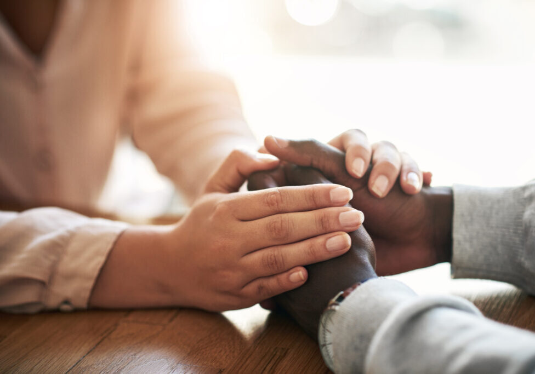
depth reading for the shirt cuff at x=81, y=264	0.439 m
